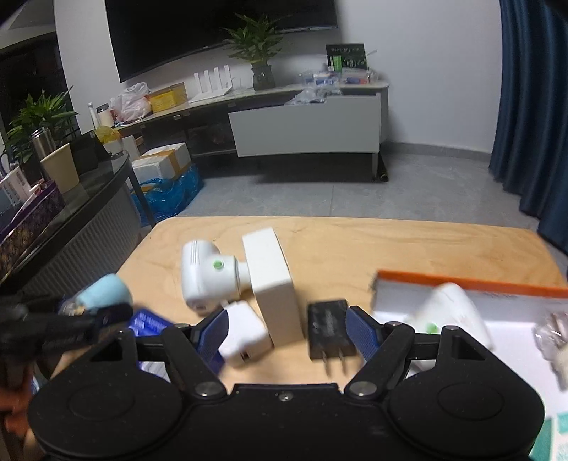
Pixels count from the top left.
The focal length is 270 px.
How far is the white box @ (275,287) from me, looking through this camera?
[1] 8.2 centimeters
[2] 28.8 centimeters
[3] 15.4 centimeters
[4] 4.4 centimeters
3
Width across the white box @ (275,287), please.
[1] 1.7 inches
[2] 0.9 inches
2
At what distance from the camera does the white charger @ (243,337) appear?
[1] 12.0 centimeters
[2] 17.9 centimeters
2
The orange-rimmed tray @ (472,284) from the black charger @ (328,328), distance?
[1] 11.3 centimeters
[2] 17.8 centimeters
1
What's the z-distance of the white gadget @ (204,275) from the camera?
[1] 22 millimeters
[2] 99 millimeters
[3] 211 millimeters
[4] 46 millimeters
3
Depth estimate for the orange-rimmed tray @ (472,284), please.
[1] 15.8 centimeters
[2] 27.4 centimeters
1
